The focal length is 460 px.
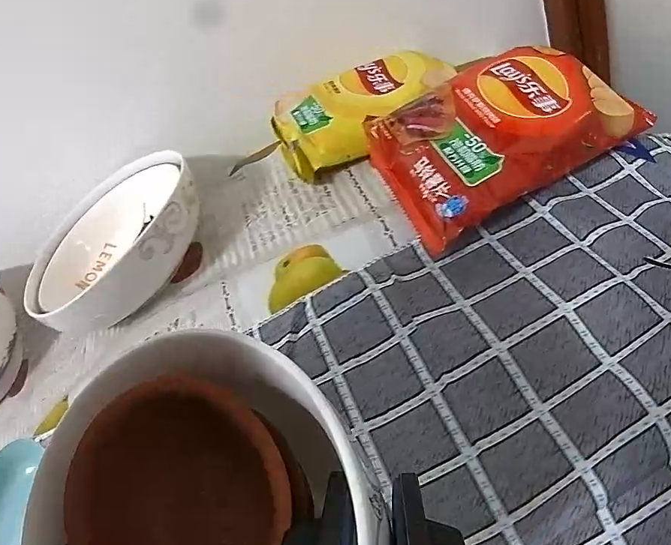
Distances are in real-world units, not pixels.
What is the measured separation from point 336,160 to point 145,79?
223 millimetres

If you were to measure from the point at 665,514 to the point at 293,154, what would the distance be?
349mm

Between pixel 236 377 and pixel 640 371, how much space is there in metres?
0.181

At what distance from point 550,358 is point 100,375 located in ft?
0.660

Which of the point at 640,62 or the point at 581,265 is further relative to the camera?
the point at 640,62

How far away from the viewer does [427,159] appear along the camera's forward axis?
280 millimetres

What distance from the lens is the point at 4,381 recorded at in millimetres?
402

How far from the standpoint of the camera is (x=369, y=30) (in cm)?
44.5

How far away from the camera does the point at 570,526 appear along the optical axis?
154mm

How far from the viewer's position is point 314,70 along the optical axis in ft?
1.507

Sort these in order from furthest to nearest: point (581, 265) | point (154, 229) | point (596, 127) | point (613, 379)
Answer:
point (154, 229)
point (596, 127)
point (581, 265)
point (613, 379)

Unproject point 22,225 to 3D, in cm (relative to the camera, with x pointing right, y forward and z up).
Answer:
(-36.4, 45.1, 7.5)

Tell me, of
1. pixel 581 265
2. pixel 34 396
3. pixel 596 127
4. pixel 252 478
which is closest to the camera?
pixel 252 478

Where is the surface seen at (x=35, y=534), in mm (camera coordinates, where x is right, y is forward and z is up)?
(-103, 112, -79)

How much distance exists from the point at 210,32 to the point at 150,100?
0.091 m

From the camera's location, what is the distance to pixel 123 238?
1.483 ft

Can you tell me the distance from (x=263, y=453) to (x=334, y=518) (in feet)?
0.088

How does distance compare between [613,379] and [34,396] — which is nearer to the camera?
[613,379]

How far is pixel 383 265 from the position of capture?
297 mm

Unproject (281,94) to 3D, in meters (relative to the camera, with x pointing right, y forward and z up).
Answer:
(-0.059, 0.467, 0.192)

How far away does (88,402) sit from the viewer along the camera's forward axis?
0.436ft

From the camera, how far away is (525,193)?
28.0 centimetres

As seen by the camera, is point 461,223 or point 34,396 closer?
point 461,223
